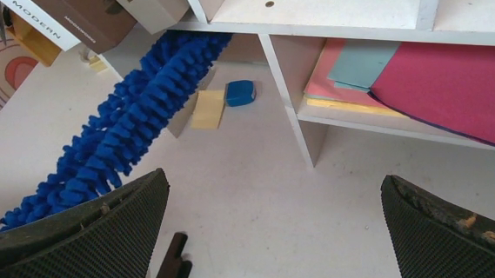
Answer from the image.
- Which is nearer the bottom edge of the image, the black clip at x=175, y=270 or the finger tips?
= the black clip at x=175, y=270
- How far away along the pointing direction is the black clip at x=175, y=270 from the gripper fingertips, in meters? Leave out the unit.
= 0.069
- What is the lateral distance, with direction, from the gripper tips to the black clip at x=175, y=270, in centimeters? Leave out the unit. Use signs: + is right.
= -13.0
